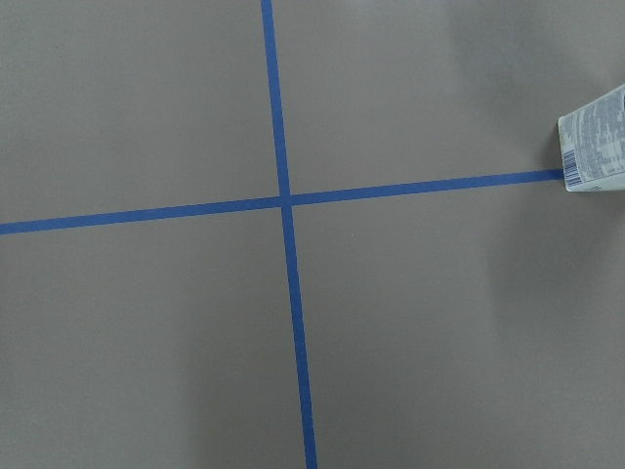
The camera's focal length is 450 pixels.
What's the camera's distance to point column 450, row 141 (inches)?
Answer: Approx. 16.8 in.
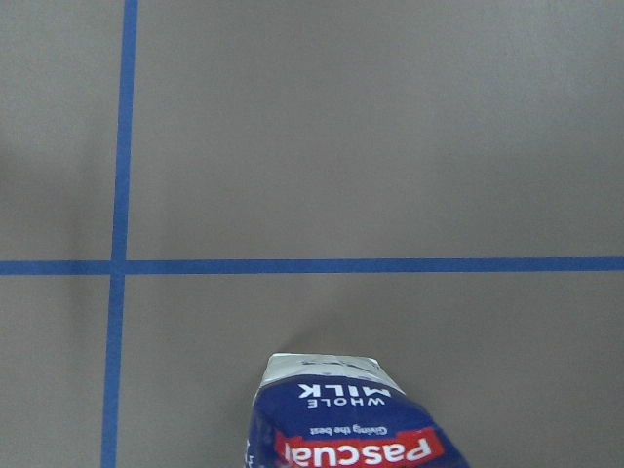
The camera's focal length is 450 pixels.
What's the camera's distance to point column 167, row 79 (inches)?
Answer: Approx. 13.1 in.
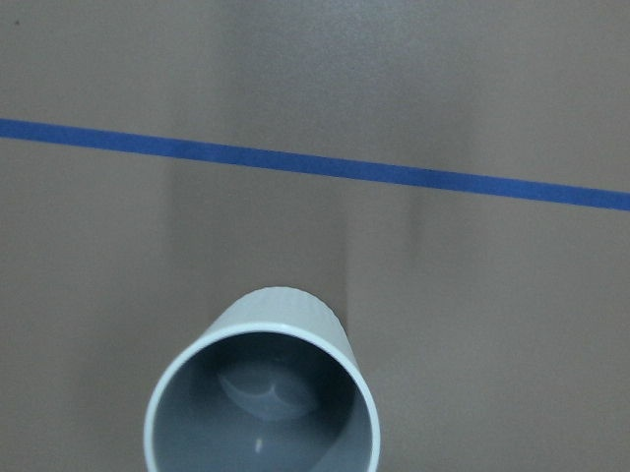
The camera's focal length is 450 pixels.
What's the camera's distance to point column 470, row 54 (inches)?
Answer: Approx. 9.6 in.
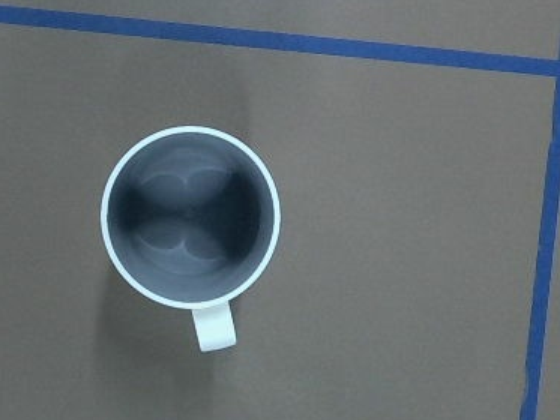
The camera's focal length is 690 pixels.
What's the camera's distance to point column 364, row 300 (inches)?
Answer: Approx. 16.6 in.
